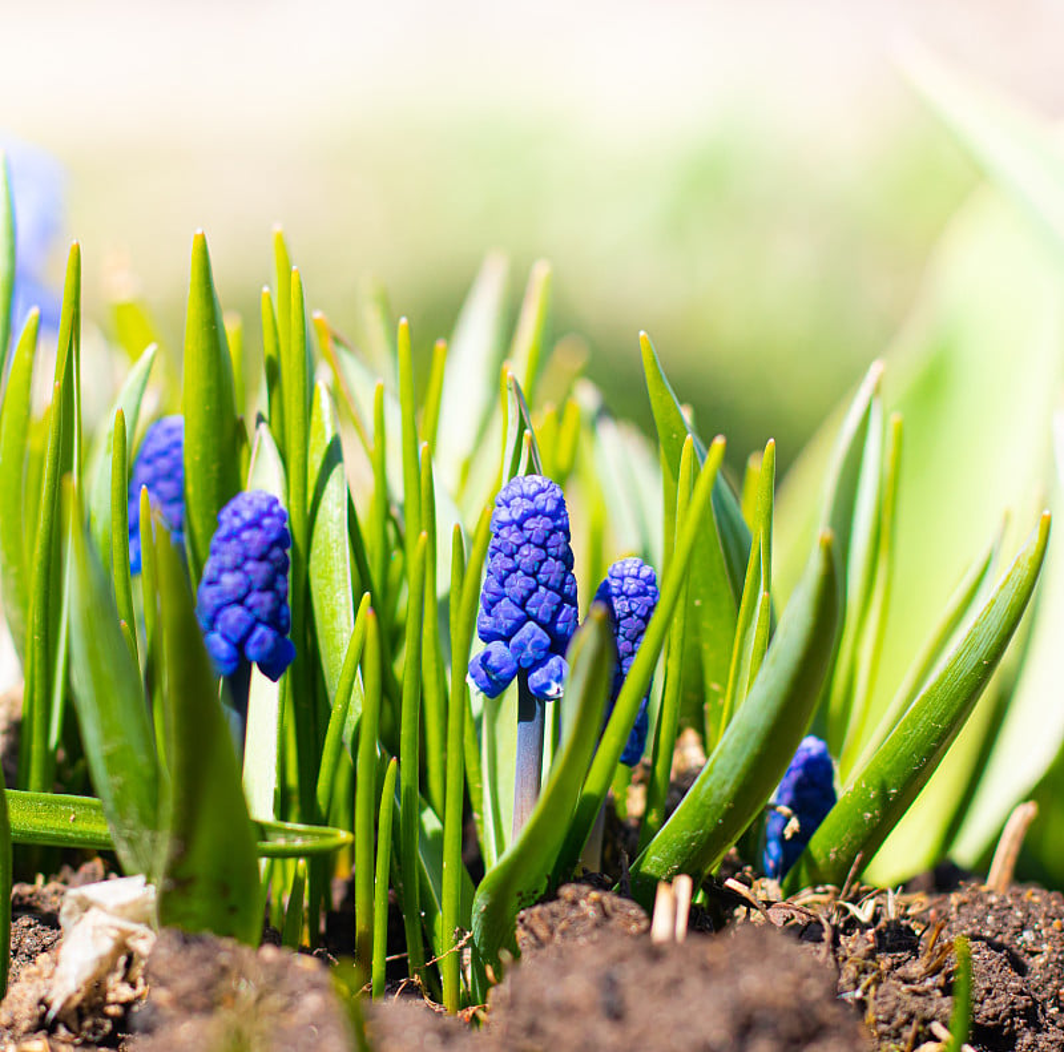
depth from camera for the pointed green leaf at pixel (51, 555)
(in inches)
9.3in
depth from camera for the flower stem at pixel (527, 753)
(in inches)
8.9in
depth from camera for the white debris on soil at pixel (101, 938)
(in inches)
8.6in
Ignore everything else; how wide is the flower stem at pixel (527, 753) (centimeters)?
0.3cm
